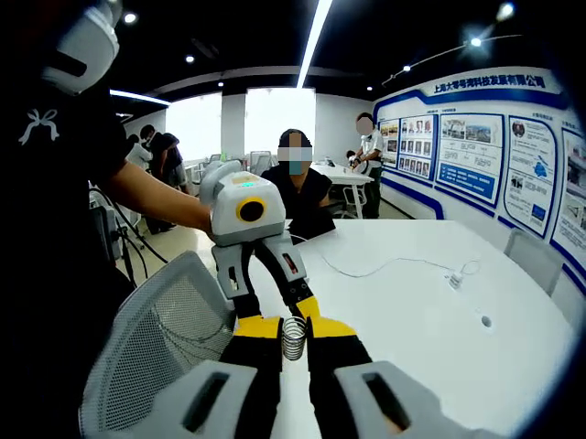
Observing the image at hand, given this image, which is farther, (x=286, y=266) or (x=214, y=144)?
(x=214, y=144)

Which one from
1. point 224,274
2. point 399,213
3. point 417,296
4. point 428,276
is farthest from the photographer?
point 399,213

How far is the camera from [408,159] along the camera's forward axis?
2.950 m

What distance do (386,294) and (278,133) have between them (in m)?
4.447

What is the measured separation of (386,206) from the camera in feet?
12.445

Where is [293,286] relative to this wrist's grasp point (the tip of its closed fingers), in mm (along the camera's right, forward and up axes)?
(-7, 52, 5)

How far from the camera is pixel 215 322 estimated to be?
0.330 m

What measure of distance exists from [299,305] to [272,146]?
4565 mm

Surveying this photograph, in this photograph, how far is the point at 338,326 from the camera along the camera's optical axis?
0.092 metres

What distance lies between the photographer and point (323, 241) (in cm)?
67.6

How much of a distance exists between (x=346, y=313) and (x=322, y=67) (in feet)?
14.200

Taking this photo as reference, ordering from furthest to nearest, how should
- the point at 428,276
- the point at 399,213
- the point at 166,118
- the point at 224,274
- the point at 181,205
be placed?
the point at 166,118
the point at 399,213
the point at 428,276
the point at 181,205
the point at 224,274

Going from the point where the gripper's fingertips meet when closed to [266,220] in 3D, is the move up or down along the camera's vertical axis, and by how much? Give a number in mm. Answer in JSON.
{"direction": "up", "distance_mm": 67}

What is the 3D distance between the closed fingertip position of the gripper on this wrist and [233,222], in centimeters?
10.3

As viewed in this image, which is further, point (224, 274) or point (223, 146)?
point (223, 146)

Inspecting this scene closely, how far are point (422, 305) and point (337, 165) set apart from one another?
3359 millimetres

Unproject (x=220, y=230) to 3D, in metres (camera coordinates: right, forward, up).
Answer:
(-0.073, 0.174, -0.004)

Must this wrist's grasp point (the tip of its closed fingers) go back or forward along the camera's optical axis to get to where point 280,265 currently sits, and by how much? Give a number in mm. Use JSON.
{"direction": "forward", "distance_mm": 63}

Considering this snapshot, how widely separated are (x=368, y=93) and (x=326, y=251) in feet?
16.458

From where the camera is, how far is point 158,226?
2406mm

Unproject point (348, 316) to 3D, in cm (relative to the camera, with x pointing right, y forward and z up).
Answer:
(10.8, 36.2, -18.9)

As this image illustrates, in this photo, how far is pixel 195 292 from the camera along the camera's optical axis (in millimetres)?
309

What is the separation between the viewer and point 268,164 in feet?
13.098

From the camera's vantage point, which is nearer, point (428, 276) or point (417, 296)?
point (417, 296)

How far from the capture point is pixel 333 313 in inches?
14.69

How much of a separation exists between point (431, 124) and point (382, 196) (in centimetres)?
220.1

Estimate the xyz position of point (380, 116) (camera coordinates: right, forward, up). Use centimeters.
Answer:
(198.6, 373.2, 260.5)
